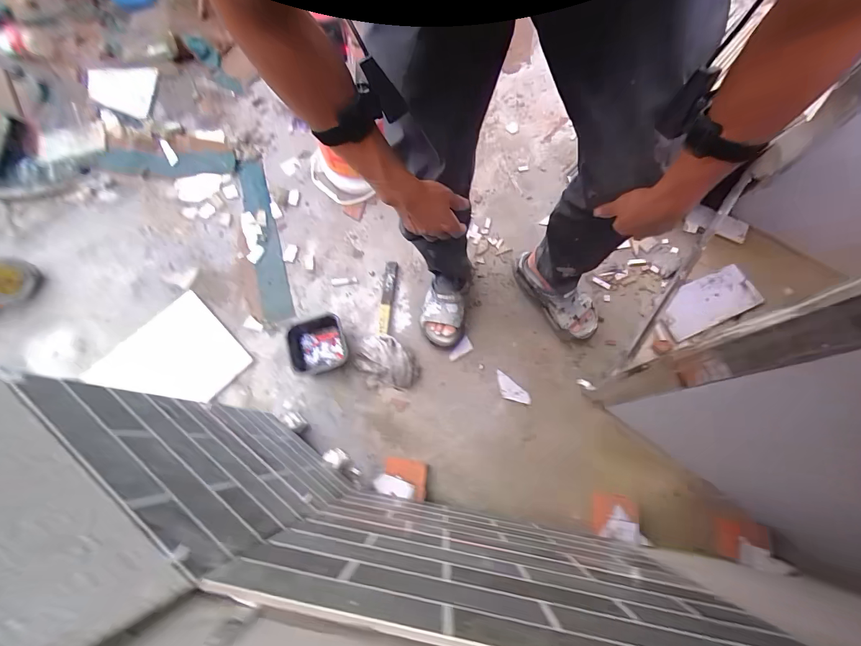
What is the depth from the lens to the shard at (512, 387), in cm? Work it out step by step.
Edge pixels: (495, 372), (531, 402)
Physical size across the line of sight ≈ 13.5 cm
Apparent size = √((531 - 495)² + (402 - 372)²) = 47 px
Focal length ≈ 370 px
Distance = focal length · physical size / apparent size = 370 · 13.5 / 47 = 106.3 cm
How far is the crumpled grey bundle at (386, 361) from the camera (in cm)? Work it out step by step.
Edge pixels: (357, 344), (419, 376)
Physical size across the line of sight ≈ 20.3 cm
Apparent size = √((419 - 357)² + (376 - 344)²) = 70 px
Distance = focal length · physical size / apparent size = 370 · 20.3 / 70 = 107.3 cm
